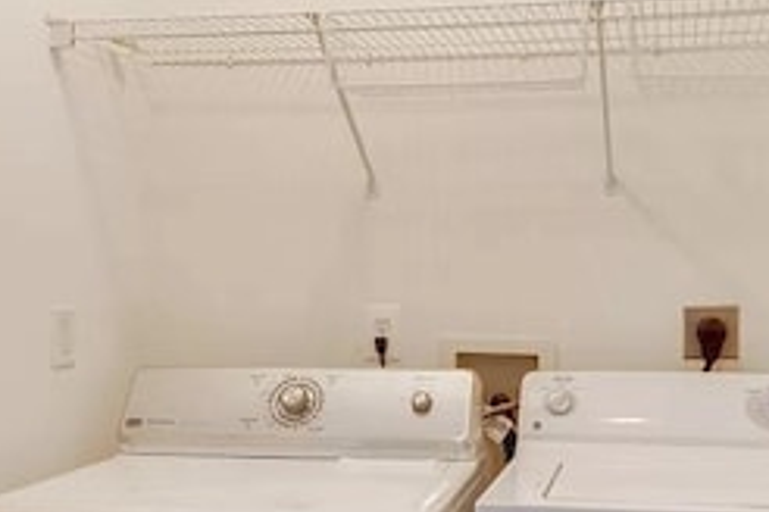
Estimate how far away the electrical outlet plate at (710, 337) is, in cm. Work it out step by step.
Edges: (710, 304), (710, 370)
Actual size ≈ 15.8 cm
Size in pixels = 370 - 304 = 66 px
Focal length ≈ 950 px
Distance from the camera = focal length × actual size / size in pixels = 950 × 15.8 / 66 = 227.4 cm
